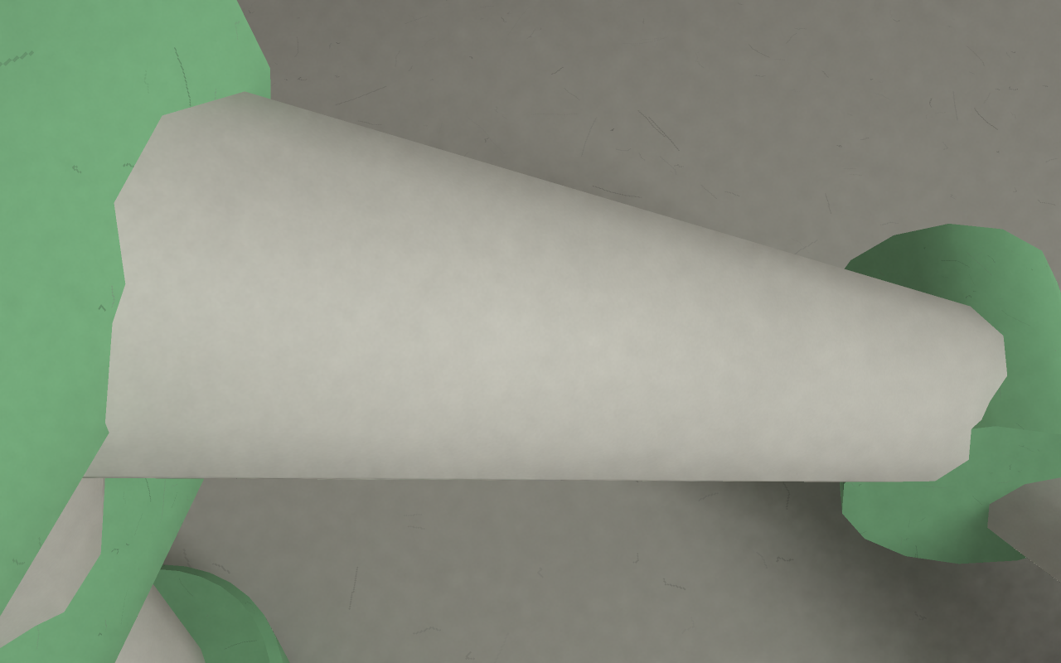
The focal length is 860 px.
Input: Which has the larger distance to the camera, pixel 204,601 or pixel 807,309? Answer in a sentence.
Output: Pixel 204,601 is the farther one.
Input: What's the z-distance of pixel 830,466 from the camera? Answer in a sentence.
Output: Pixel 830,466 sits about 25 cm away.
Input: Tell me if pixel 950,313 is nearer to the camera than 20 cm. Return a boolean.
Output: false
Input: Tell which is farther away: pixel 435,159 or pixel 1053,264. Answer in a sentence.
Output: Pixel 1053,264 lies farther out.
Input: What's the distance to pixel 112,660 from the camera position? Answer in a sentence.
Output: The camera is 23 cm from pixel 112,660.
